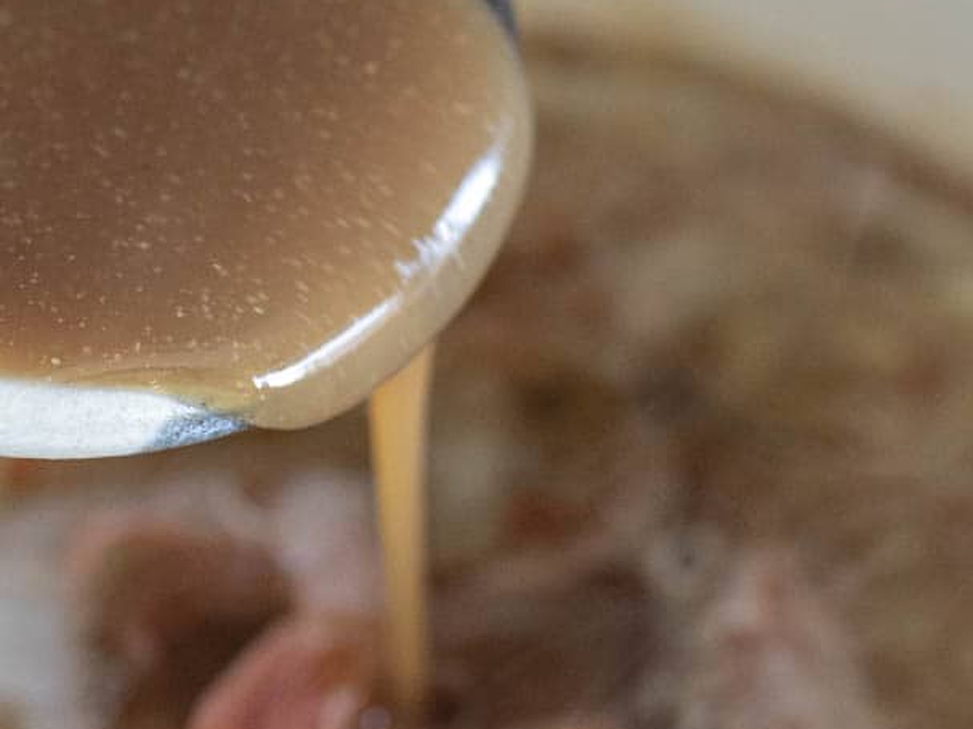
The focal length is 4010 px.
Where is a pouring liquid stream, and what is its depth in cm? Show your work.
Location: (406, 524)
Edge pixels: (407, 723), (411, 358)
Apparent size = √((411 − 407)² + (723 − 358)²) = 365 px
Physical size ≈ 3.5 cm
Distance from the camera = focal length × physical size ÷ apparent size = 4010 × 3.5 ÷ 365 = 38.5 cm
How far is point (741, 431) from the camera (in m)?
0.42
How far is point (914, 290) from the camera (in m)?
0.44
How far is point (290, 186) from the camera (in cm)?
34.2
